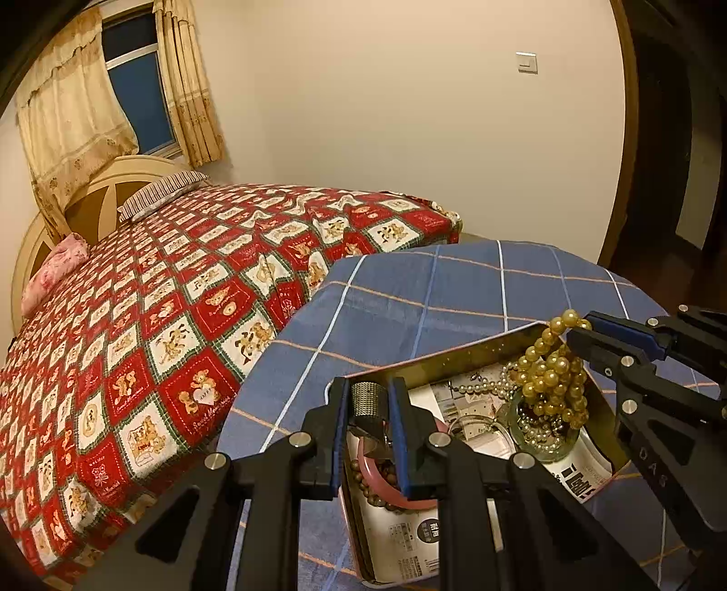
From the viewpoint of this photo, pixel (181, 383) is 27.2 cm away.
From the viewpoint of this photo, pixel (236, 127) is 170.4 cm away.
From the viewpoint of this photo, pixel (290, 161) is 194.7 cm away.
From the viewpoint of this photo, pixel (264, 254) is 43.9 cm away.
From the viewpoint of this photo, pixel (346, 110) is 136.9 cm away.
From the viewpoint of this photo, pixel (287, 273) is 39.9 cm away.
